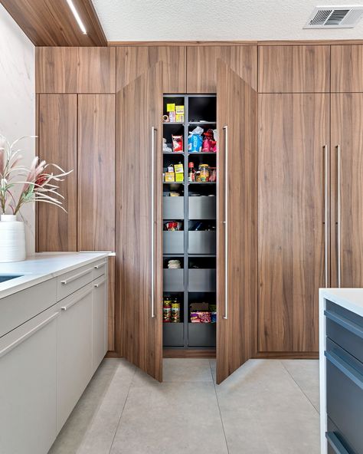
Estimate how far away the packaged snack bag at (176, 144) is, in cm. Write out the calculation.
Edge pixels: (177, 135), (178, 152)
Actual size: about 15.0 cm
Apparent size = sqrt((178 - 177)^2 + (152 - 135)^2) = 17 px
Focal length: about 330 px
Distance = focal length * actual size / apparent size = 330 * 15.0 / 17 = 291.2 cm
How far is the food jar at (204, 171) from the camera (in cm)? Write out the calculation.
Edge pixels: (204, 163), (204, 182)
Actual size: about 15.9 cm
Apparent size = 182 - 163 = 19 px
Distance = focal length * actual size / apparent size = 330 * 15.9 / 19 = 276.2 cm
